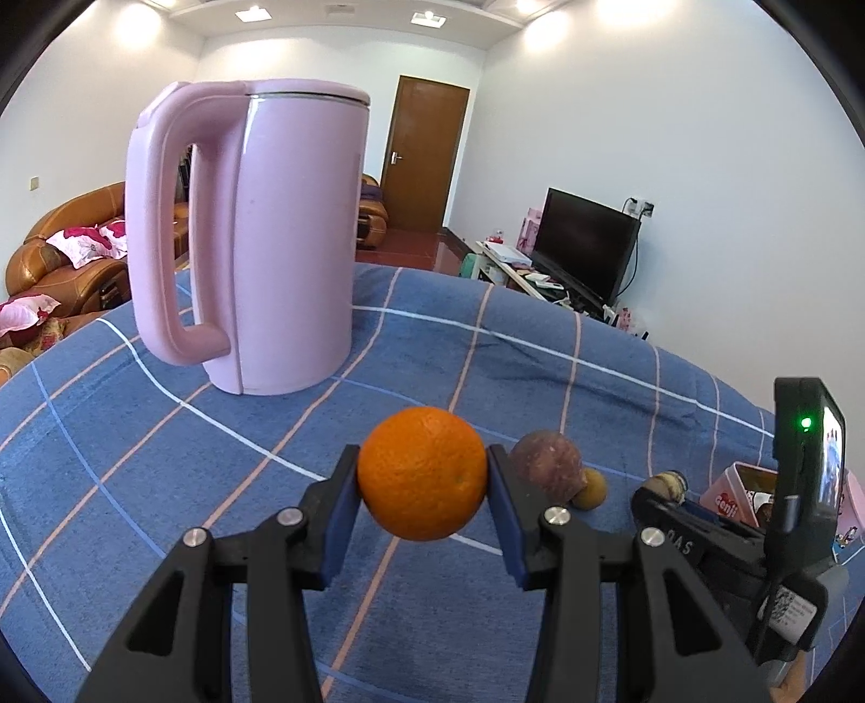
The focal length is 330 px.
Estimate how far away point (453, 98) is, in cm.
308.6
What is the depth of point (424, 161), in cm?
354.9
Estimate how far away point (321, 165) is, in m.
0.160
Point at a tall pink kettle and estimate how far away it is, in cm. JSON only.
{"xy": [277, 154], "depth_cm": 14.0}
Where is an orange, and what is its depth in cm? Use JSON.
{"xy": [421, 464], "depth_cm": 9.4}
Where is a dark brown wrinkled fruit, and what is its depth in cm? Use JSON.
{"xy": [545, 457], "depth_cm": 16.5}
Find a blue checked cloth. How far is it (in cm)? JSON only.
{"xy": [425, 638], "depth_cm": 11.3}
